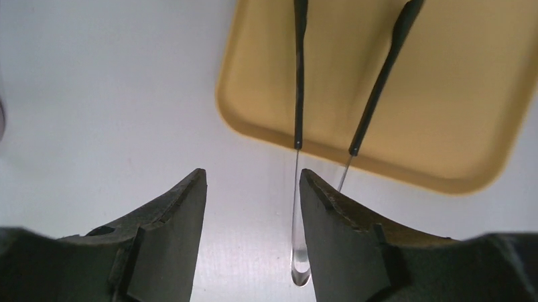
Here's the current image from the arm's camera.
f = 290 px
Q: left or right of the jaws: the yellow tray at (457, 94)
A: Right
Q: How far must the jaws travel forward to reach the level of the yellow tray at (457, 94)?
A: Approximately 0.079 m
